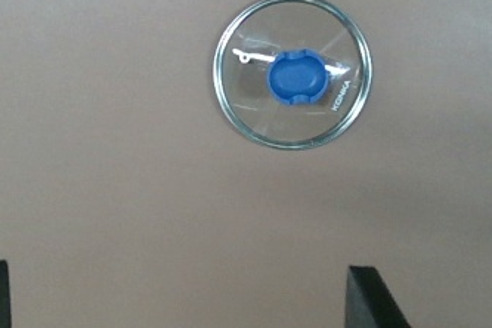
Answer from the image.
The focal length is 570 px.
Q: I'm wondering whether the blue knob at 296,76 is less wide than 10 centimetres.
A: yes
